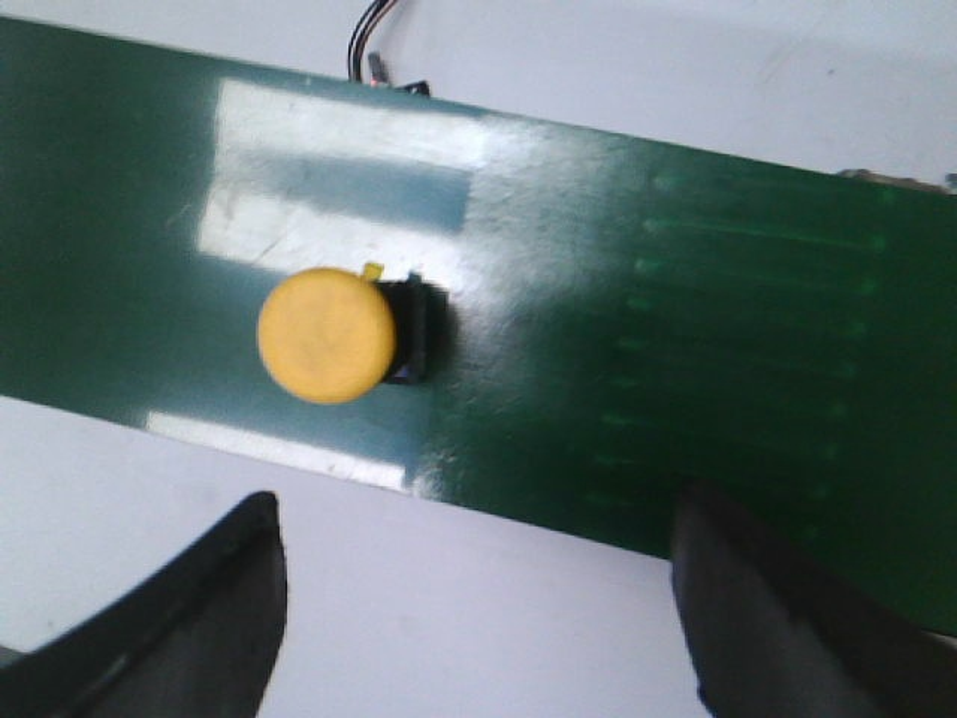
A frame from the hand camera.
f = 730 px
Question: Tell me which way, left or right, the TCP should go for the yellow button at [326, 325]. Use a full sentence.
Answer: The yellow button at [326, 325] lies to the gripper's left.

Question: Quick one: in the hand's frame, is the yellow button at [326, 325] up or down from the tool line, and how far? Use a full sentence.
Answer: For the arm to point straight at the yellow button at [326, 325], its up/down shift in the end effector's frame is 2.1cm up.

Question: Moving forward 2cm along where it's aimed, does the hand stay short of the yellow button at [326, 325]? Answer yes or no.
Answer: Yes

